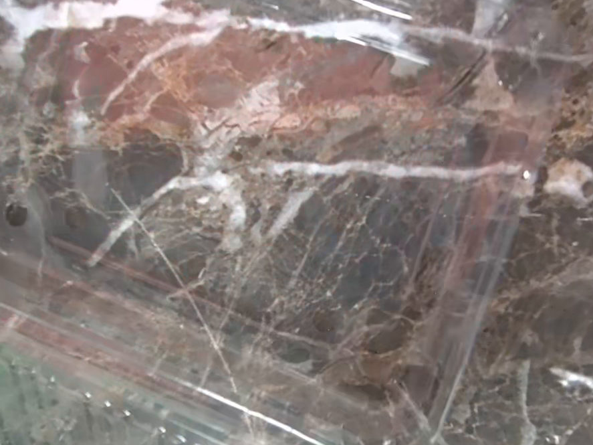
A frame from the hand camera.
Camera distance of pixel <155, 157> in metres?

0.160

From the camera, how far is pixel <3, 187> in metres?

0.170

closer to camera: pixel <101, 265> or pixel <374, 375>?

pixel <374, 375>

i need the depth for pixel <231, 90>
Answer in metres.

0.157

